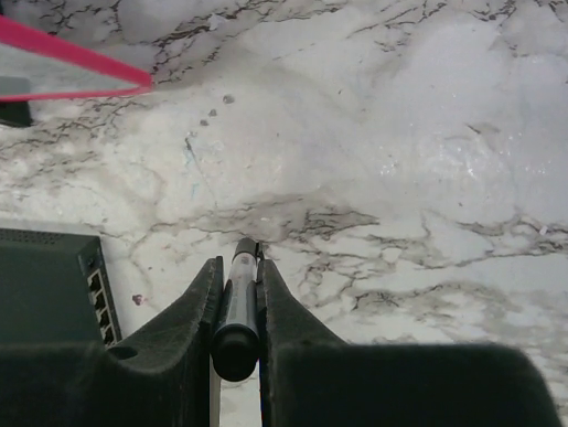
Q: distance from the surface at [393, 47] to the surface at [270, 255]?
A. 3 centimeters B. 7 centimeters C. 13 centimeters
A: C
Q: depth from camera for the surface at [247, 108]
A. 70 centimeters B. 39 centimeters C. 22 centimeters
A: C
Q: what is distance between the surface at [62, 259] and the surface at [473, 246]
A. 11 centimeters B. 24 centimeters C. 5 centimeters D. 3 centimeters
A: B
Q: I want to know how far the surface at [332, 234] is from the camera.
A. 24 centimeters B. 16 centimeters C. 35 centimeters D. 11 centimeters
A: A
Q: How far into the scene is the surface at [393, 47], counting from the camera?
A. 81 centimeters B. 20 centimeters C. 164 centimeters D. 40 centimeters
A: B
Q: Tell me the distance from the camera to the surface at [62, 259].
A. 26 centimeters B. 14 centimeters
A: A
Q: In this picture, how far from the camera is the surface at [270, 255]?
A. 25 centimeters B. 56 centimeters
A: A
